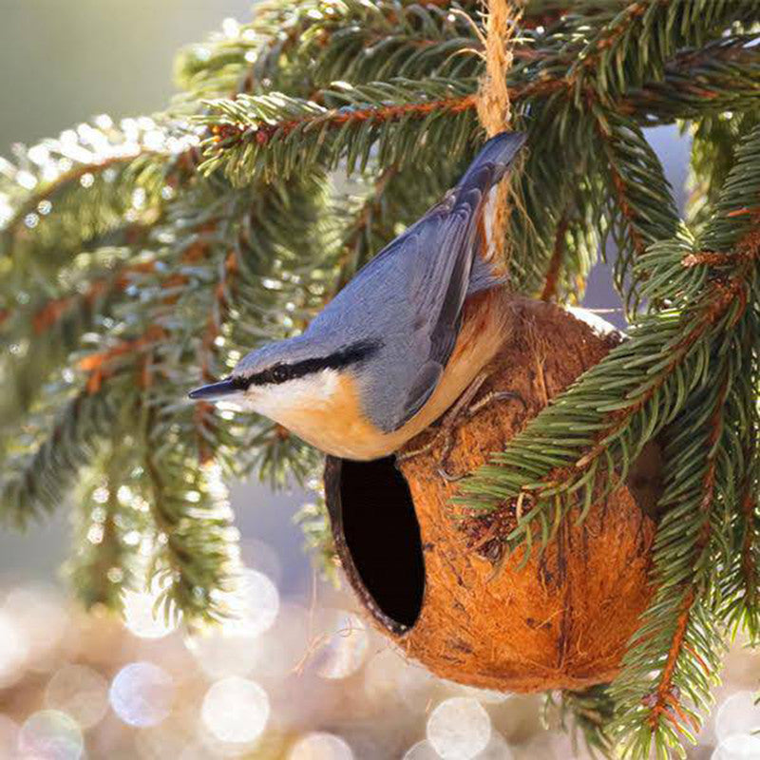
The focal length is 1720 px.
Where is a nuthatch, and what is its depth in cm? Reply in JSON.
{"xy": [389, 332], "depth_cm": 52.1}
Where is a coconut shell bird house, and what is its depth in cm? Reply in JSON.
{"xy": [467, 557], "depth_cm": 49.4}
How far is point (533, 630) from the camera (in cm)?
49.4
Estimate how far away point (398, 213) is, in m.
0.603
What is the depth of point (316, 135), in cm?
53.1
